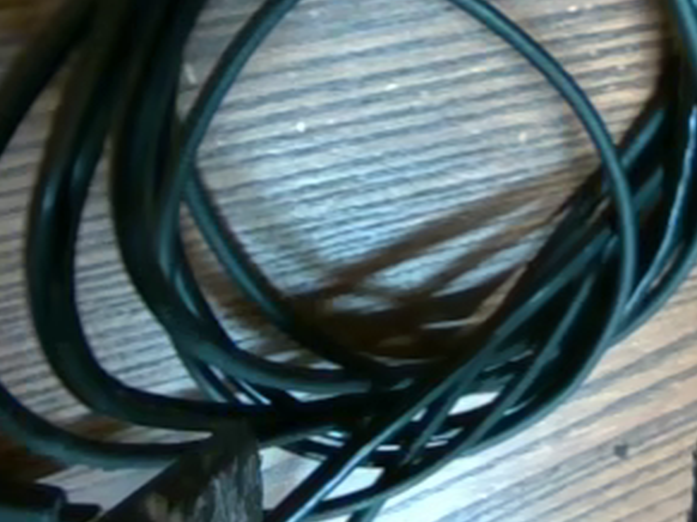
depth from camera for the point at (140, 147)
124 mm

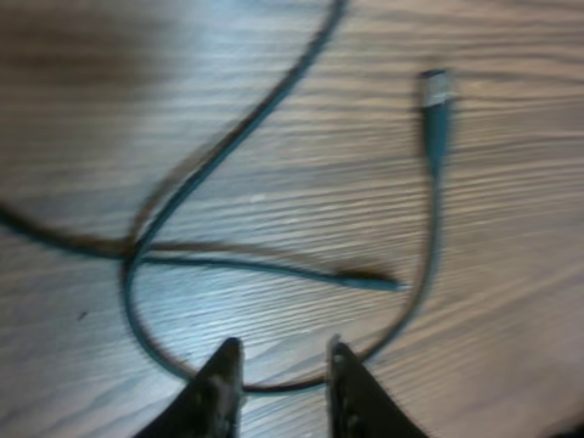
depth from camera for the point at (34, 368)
159 mm

